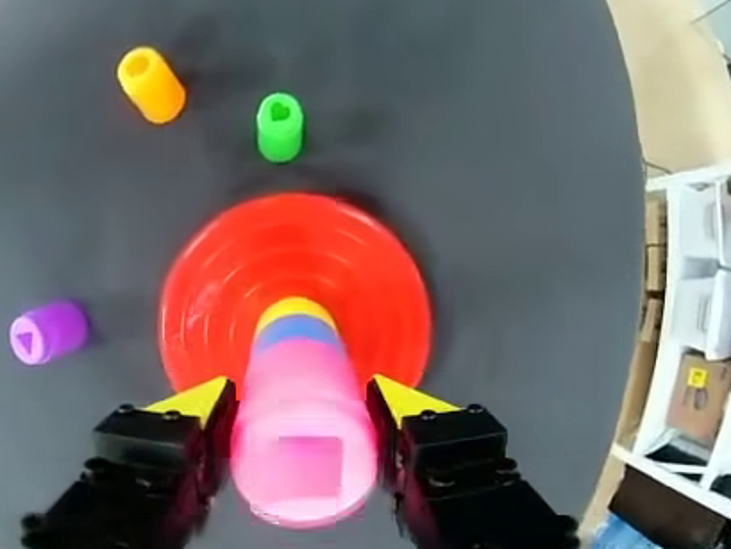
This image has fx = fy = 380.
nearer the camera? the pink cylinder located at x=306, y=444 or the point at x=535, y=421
the pink cylinder located at x=306, y=444
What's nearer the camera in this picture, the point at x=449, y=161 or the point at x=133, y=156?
the point at x=133, y=156
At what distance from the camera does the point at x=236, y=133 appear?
22.6 cm
